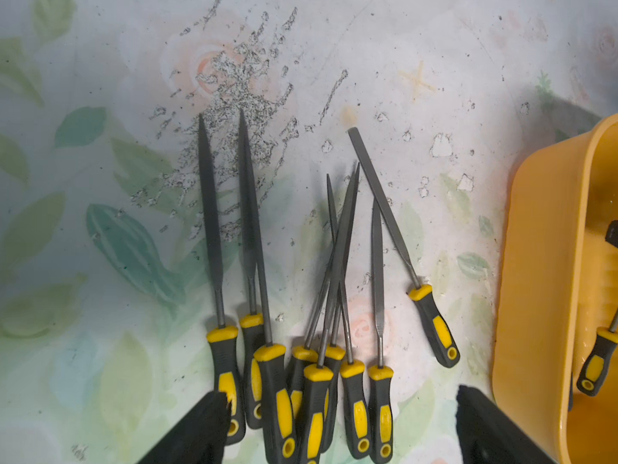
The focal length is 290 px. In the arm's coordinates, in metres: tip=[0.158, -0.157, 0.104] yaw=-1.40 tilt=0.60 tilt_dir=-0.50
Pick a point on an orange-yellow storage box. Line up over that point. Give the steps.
Orange-yellow storage box: pixel (532, 288)
Where the gripper would land: (285, 308)
Offset right in the image ≈ 0.169 m
Offset up in the image ≈ 0.004 m
Image right, in the arm's axes = (cos(yaw), sin(yaw)) = (cos(-1.40), sin(-1.40)) = (0.170, -0.985)
Image up, in the arm's axes = (-sin(yaw), cos(yaw)) = (0.985, 0.170)
Move = offset right × image right + offset up × image up = 0.169 × (0.170, -0.985) + 0.004 × (0.985, 0.170) = (0.033, -0.166) m
Target = tip + move = (0.158, -0.157) + (0.033, -0.166) = (0.191, -0.323) m
Length of the move = √(0.033² + (-0.166)²) = 0.169 m
Already lined up (within 0.02 m)? 0.169 ≥ 0.02, so no
